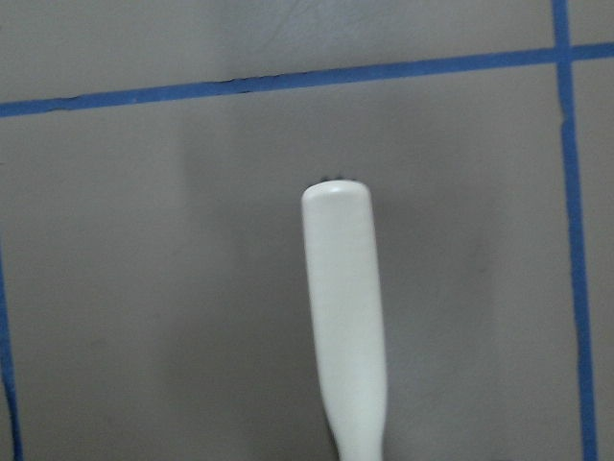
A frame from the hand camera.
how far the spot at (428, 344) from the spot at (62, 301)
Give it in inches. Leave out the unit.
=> 10.2
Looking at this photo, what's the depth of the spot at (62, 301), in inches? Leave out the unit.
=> 12.5
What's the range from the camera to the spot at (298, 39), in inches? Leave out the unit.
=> 11.8
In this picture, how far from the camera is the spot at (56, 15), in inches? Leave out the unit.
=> 12.2
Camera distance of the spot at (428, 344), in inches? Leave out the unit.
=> 11.9
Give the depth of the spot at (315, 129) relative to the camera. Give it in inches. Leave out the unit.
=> 11.8
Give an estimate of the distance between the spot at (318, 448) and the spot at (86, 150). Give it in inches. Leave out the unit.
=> 10.4
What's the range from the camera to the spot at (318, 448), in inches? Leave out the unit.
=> 12.2
